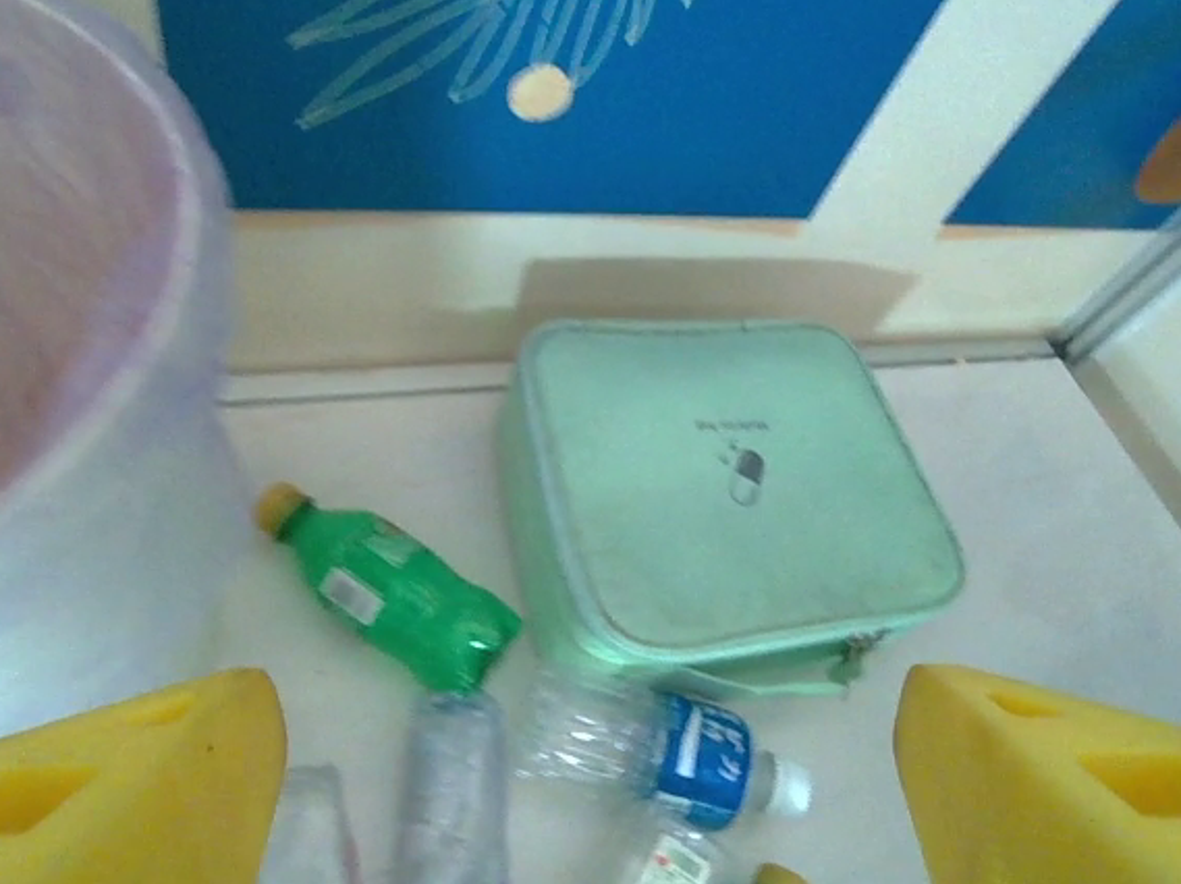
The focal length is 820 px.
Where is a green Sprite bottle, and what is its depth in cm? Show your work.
Position in the image: (370, 571)
Edges: (262, 498), (491, 663)
Apparent size = √((491 − 262)² + (663 − 498)²) = 282 px
Real size ≈ 15.8 cm
Distance from the camera = focal length × real size / apparent size = 820 × 15.8 / 282 = 45.9 cm
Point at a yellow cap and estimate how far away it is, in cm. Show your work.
Position in the image: (281, 499)
Edges: (258, 526), (294, 486)
Apparent size = √((294 − 258)² + (526 − 486)²) = 54 px
Real size ≈ 2.9 cm
Distance from the camera = focal length × real size / apparent size = 820 × 2.9 / 54 = 44.0 cm
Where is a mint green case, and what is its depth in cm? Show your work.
Position in the image: (725, 515)
Edges: (507, 509), (939, 509)
Apparent size = 939 − 507 = 432 px
Real size ≈ 27.1 cm
Distance from the camera = focal length × real size / apparent size = 820 × 27.1 / 432 = 51.4 cm
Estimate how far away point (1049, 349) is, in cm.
81.5
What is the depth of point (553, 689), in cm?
42.8
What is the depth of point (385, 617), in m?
0.426
